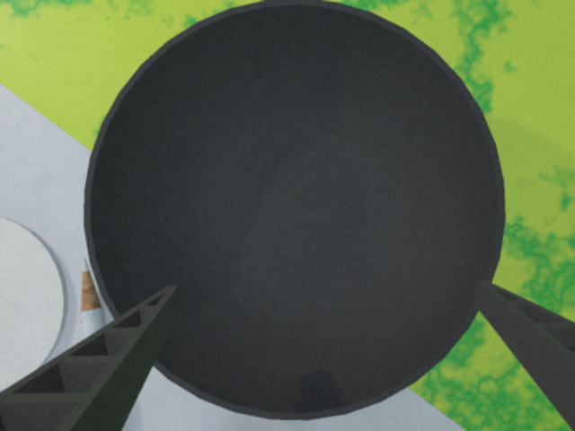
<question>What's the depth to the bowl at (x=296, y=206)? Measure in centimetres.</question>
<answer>20.1cm</answer>
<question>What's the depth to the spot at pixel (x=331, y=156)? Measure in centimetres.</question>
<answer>20.1cm</answer>
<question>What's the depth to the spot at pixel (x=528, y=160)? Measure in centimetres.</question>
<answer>19.8cm</answer>
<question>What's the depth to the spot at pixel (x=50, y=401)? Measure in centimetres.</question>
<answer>8.6cm</answer>
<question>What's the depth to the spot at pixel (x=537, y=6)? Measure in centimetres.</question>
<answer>20.0cm</answer>
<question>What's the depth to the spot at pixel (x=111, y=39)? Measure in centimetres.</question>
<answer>21.6cm</answer>
